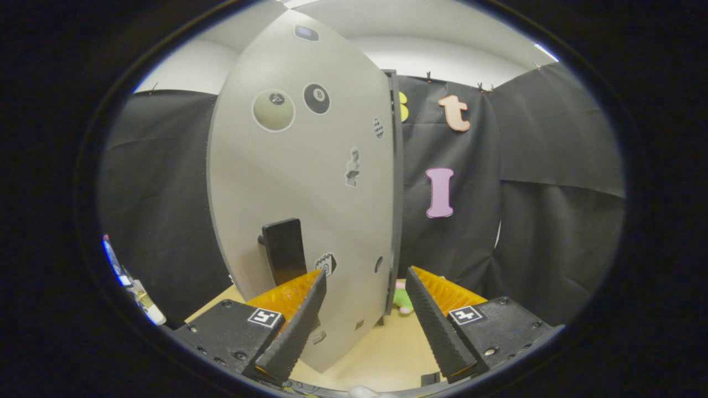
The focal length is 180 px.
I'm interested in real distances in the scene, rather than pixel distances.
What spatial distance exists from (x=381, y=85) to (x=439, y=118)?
0.751 metres

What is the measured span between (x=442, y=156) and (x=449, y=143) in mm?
102

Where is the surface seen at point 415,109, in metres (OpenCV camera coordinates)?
(0.334, -0.664, 0.905)

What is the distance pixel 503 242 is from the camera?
86.3 cm

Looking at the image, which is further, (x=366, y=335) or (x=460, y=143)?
(x=460, y=143)

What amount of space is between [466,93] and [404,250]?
1.293 m

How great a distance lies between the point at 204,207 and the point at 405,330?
121.2 cm

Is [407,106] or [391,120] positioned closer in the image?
[391,120]

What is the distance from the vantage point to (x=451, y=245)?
101.1cm

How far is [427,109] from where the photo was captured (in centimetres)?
89.4

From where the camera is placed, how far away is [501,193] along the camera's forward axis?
894mm

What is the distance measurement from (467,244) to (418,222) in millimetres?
390

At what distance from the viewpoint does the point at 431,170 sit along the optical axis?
0.946 meters

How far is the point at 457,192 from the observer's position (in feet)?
3.115

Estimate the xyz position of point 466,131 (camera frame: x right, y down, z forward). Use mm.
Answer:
(656, -527, 878)

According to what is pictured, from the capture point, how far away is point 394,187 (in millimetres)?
421

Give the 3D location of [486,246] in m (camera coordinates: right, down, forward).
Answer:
(0.847, 0.305, 0.965)

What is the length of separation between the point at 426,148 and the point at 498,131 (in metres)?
0.576

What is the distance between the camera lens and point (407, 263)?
1057 millimetres

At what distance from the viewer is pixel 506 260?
2.632 ft
